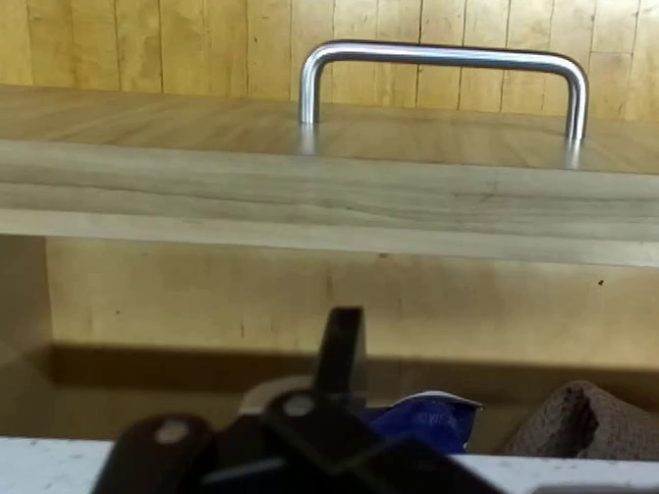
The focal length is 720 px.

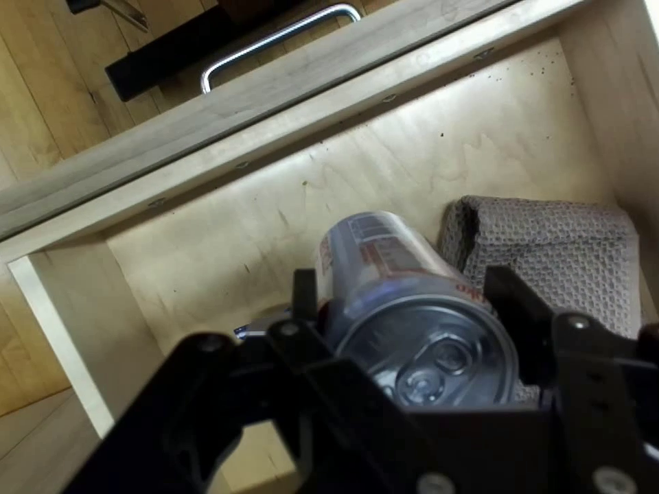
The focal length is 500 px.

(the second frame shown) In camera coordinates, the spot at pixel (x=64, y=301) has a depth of 28.4cm.
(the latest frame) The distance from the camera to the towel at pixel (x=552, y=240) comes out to 31.3cm.
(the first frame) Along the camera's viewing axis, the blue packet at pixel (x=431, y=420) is 29.4cm out.
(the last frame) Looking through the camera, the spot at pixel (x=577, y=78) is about 33.0cm away.
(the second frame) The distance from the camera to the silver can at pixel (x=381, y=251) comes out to 17.0cm.
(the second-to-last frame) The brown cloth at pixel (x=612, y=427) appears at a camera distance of 27.8cm.
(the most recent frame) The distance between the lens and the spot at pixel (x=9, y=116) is 105.3cm.
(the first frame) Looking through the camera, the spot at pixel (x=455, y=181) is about 19.9cm away.
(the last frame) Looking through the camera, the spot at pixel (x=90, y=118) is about 104.7cm away.
